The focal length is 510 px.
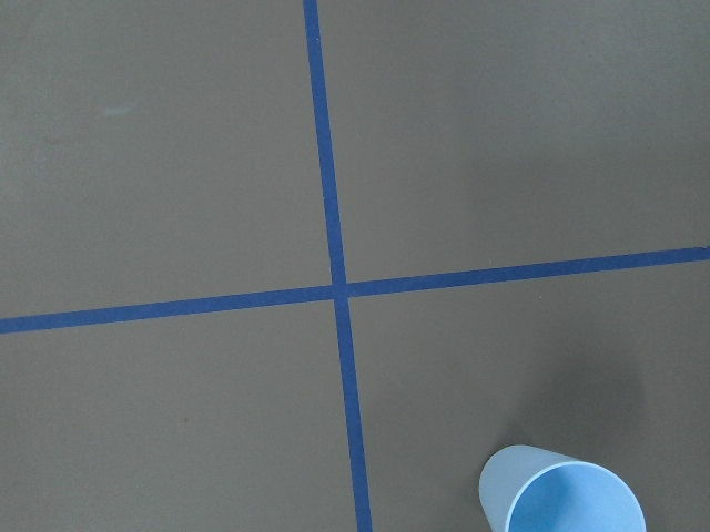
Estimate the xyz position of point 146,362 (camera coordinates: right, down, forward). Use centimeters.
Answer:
(-14.1, 6.5, 35.0)

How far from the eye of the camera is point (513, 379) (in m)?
0.363

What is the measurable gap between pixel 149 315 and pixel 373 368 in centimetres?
15.8

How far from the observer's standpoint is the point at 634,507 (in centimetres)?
28.2

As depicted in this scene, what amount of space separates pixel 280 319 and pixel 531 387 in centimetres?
18.4

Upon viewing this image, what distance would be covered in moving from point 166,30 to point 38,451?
12.00 inches

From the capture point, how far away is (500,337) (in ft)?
1.199

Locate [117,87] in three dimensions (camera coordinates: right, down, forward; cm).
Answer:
(-16.9, -12.9, 36.5)

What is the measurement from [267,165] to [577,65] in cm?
24.4

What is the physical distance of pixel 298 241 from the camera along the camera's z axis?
36.3 cm

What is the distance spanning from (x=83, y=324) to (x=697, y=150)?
1.517ft

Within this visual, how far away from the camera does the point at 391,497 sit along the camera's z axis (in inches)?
13.84

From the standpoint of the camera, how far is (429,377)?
0.360 m

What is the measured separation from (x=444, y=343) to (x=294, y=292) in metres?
0.111

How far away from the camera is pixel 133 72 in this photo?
367 mm

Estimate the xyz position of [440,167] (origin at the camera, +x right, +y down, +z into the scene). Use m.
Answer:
(0.062, -0.073, 0.374)

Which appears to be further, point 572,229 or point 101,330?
point 572,229

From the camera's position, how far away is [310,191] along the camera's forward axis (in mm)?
367

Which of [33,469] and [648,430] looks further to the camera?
[648,430]

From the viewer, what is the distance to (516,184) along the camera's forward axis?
376 millimetres
